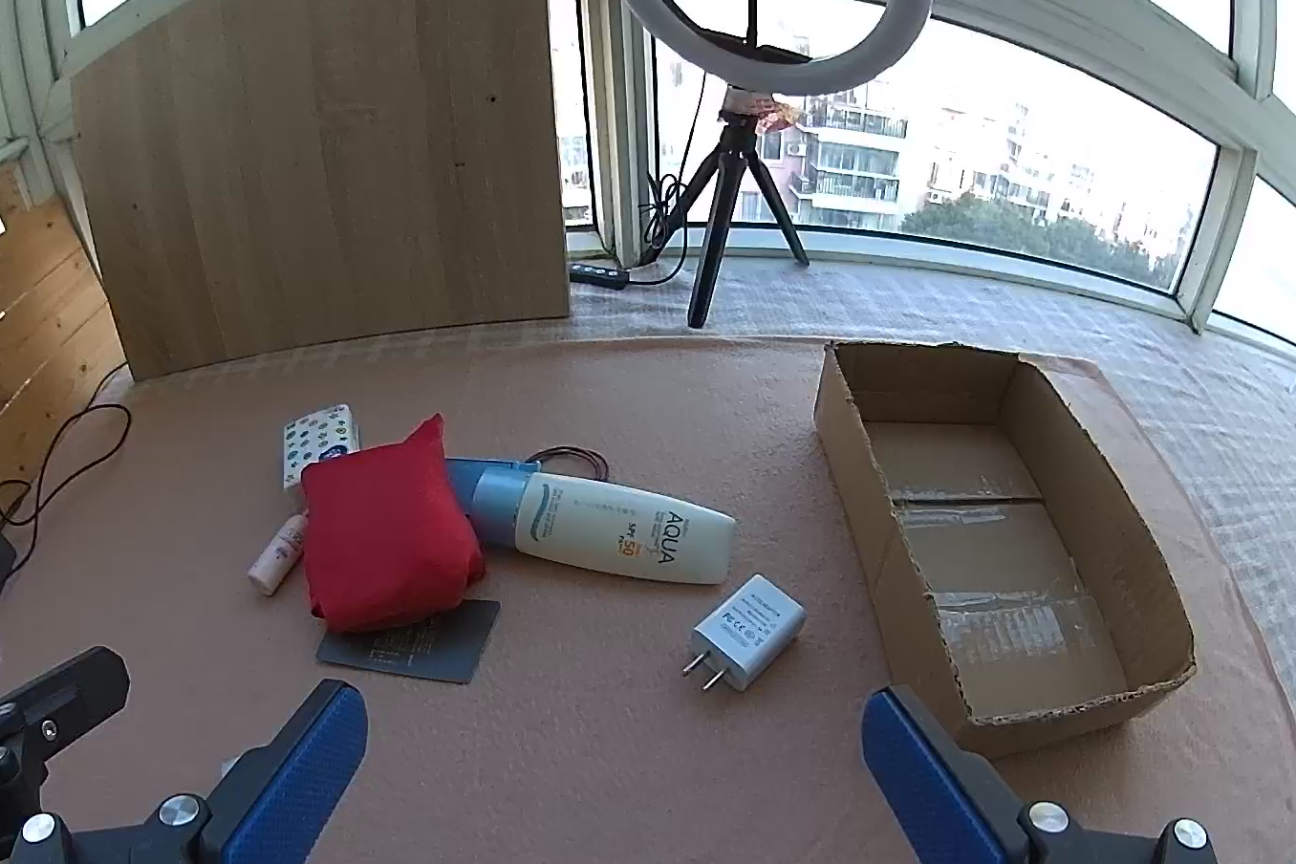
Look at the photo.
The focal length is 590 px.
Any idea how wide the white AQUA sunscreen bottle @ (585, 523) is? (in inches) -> ~1.8 inches
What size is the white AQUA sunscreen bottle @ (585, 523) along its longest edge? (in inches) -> ~5.9 inches
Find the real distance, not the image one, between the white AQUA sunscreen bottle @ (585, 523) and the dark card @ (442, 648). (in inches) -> ~4.0 inches
